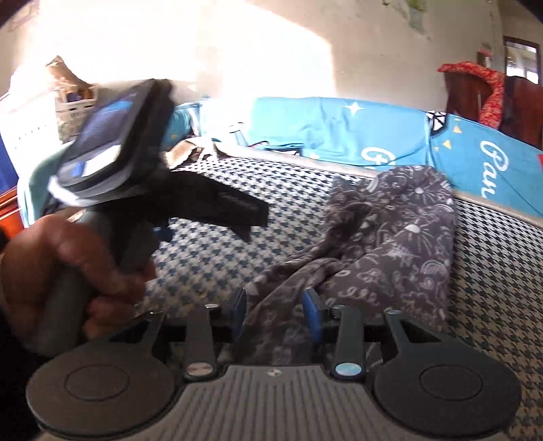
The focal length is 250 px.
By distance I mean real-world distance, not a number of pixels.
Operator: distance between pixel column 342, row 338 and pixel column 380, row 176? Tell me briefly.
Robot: approx 377 mm
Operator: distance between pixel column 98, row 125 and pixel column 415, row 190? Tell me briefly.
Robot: approx 420 mm
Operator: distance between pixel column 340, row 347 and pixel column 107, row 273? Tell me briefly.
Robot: approx 120 mm
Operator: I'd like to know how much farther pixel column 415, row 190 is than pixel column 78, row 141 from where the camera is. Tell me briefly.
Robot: Pixel column 415, row 190 is farther by 236 mm.
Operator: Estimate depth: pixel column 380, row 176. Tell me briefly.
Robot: 388 mm from the camera.
